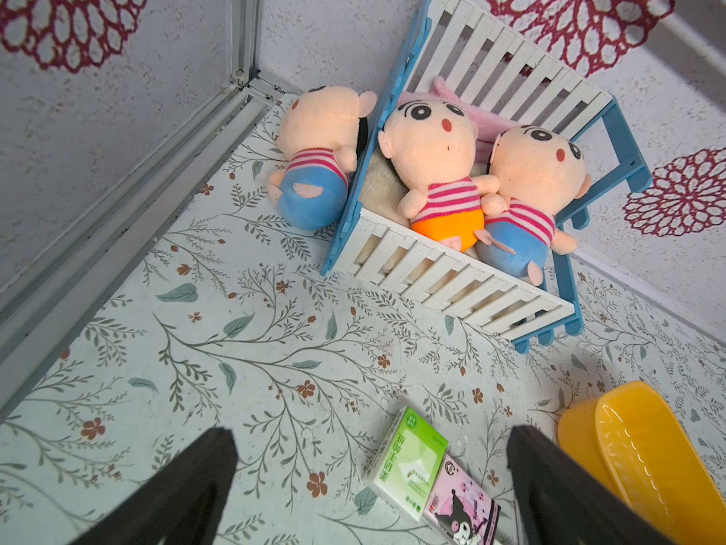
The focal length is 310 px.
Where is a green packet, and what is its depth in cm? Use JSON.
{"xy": [402, 472], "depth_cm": 27.3}
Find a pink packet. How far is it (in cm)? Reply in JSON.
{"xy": [462, 512], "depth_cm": 28.4}
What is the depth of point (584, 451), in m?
0.34
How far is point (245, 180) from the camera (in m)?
0.37
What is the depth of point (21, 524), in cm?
19.7
